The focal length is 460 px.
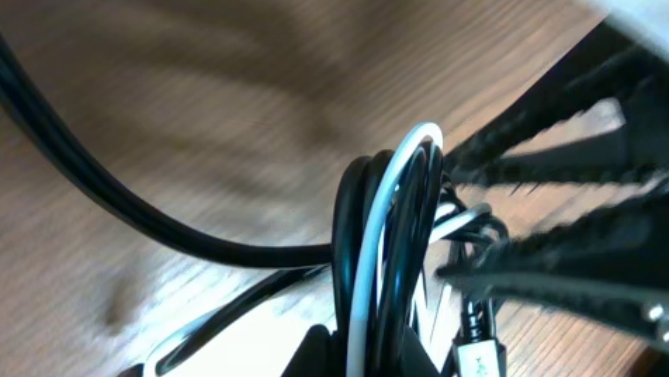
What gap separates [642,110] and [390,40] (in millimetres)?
127

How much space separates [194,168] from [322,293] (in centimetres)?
8.2

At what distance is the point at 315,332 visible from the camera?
0.088 metres

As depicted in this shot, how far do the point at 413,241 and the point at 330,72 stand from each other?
149mm

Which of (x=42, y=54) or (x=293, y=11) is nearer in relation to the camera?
(x=42, y=54)

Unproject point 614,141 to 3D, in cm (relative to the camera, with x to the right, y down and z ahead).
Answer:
(9.3, -1.6, 14.5)

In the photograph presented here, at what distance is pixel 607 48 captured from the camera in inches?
4.67

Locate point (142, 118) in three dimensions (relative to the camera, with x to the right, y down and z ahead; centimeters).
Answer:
(-7.7, -2.8, 19.0)

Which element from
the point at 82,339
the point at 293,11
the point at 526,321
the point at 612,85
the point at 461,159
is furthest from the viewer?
the point at 526,321

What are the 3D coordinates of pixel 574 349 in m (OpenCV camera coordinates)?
(0.151, 0.102, 0.276)

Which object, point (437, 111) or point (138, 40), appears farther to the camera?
point (437, 111)

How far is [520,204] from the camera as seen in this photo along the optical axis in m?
0.256

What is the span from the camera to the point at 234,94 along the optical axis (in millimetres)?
202

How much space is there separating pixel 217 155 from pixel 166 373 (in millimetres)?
95

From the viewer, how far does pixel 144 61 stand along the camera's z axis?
0.189 m

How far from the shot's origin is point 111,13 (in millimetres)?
185

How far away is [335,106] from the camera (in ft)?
0.712

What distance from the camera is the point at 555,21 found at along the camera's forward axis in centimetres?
25.9

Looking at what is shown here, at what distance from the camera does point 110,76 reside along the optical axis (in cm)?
18.6

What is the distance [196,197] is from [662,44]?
0.574 feet

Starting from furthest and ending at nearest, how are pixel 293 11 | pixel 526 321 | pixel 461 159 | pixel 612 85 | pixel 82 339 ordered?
pixel 526 321
pixel 293 11
pixel 82 339
pixel 461 159
pixel 612 85

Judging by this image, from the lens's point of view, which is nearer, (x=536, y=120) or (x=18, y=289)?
(x=536, y=120)

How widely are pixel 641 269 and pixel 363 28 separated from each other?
0.167 m
